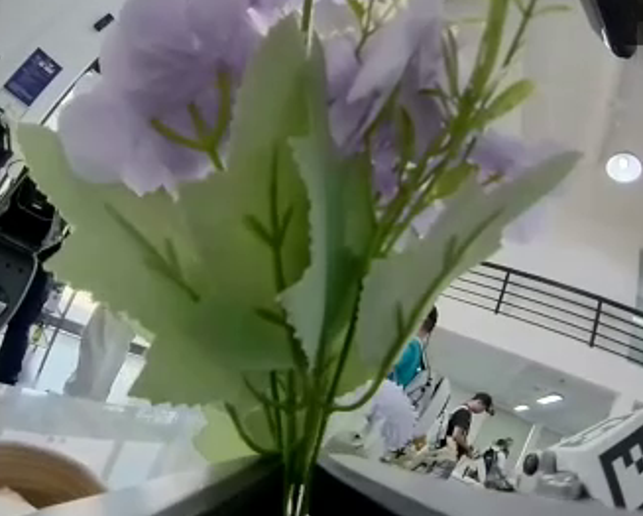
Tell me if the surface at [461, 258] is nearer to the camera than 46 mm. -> no
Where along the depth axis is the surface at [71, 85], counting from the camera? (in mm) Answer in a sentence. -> The surface at [71, 85] lies at roughly 2044 mm from the camera.
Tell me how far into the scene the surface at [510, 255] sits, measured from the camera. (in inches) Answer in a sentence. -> The surface at [510, 255] sits 181.3 in from the camera.
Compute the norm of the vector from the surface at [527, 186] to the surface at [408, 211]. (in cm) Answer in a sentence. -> Going straight from the surface at [527, 186] to the surface at [408, 211] covers 4.2 cm.
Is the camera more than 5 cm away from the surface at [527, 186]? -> yes
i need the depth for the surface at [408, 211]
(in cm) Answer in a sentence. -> The distance between the lens and the surface at [408, 211] is 8.9 cm.
